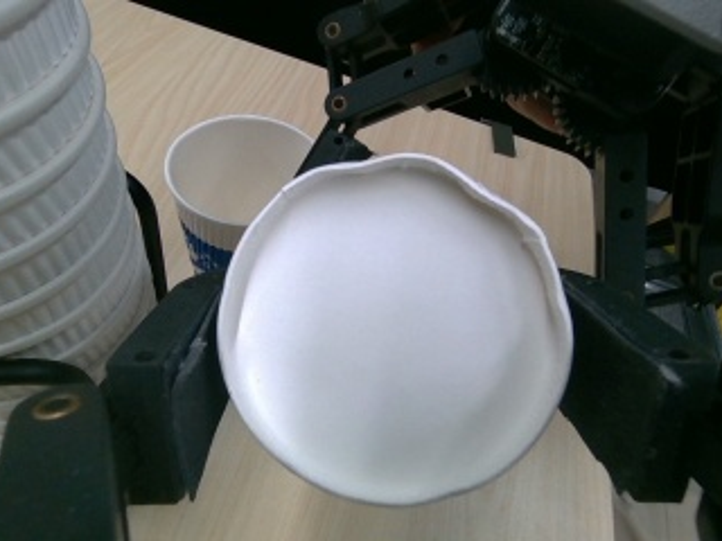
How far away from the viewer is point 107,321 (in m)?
0.135

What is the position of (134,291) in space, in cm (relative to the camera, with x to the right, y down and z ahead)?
(-7.1, 0.7, 15.0)

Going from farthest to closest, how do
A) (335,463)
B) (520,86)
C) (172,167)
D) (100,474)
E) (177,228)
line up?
(177,228) > (172,167) > (520,86) > (335,463) > (100,474)

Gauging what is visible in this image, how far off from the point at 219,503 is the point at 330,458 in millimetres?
179

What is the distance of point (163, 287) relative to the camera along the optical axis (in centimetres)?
20.7

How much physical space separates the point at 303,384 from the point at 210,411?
0.056ft

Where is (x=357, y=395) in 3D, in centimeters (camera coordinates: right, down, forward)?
(-0.1, 2.0, 7.8)

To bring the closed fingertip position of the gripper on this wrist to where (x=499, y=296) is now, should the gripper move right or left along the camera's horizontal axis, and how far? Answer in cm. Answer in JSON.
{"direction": "right", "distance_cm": 1.7}

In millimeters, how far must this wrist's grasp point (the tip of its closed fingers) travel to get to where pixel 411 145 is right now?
339

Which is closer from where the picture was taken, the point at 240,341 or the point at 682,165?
the point at 240,341

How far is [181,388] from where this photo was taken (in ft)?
0.228

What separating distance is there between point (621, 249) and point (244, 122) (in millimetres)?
191

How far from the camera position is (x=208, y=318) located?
82 millimetres

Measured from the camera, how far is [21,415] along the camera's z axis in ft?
0.197

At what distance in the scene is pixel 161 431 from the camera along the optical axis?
2.65 inches

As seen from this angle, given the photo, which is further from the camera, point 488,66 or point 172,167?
point 172,167

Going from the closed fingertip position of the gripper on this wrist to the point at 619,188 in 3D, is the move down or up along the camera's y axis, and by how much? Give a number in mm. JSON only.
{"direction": "up", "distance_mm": 30}

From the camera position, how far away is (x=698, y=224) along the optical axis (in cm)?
13.2

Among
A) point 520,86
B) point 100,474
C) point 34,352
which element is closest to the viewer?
point 100,474

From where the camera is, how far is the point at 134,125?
0.364 metres

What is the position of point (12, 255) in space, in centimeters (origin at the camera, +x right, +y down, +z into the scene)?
(-7.0, -0.3, 9.4)

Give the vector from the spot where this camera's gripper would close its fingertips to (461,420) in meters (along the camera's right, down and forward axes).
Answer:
(0.011, 0.016, -0.036)

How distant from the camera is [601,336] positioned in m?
0.080

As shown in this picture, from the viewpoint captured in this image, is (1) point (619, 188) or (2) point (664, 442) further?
(1) point (619, 188)

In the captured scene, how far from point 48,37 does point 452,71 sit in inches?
3.90

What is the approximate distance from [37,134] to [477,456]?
0.312ft
